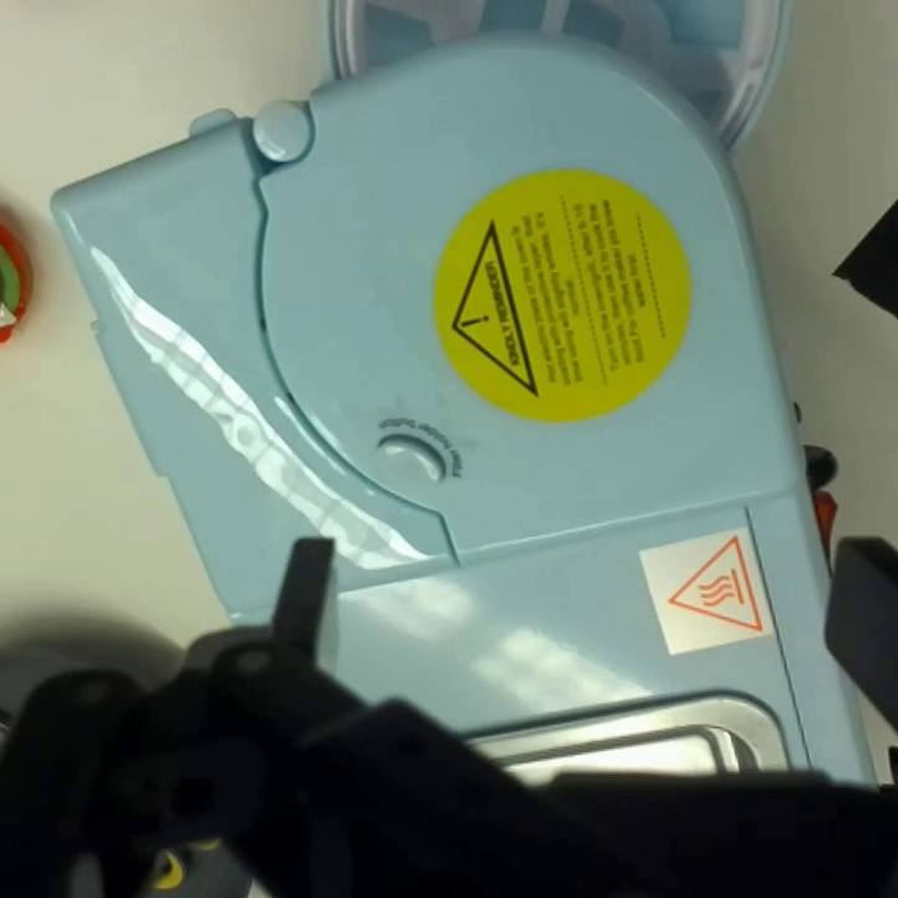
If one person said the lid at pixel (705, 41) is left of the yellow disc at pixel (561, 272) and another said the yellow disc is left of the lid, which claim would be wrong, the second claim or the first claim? the first claim
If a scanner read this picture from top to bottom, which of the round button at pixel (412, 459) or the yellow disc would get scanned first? the yellow disc
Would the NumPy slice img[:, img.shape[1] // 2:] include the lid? yes
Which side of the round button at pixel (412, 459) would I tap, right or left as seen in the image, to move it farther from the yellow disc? right
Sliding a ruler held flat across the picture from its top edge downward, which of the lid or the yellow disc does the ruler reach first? the lid
